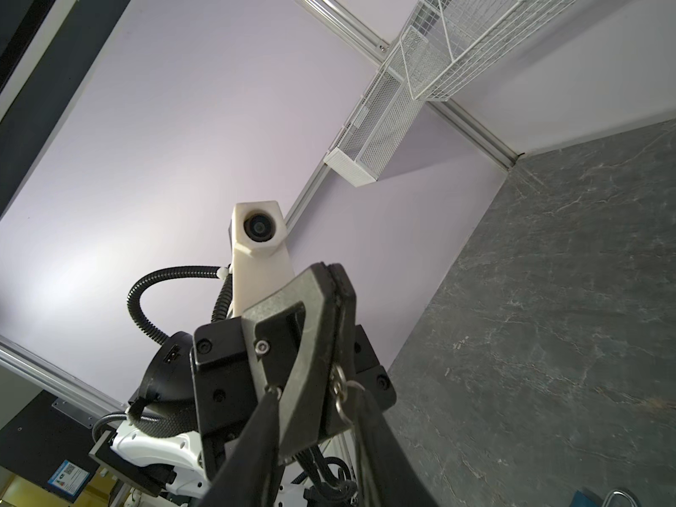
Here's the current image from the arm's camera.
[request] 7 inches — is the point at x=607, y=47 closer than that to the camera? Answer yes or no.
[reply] No.
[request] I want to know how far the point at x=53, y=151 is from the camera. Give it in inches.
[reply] 23.1
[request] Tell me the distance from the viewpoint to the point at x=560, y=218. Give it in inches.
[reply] 20.3
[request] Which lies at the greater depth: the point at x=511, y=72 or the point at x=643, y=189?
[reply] point at x=511, y=72
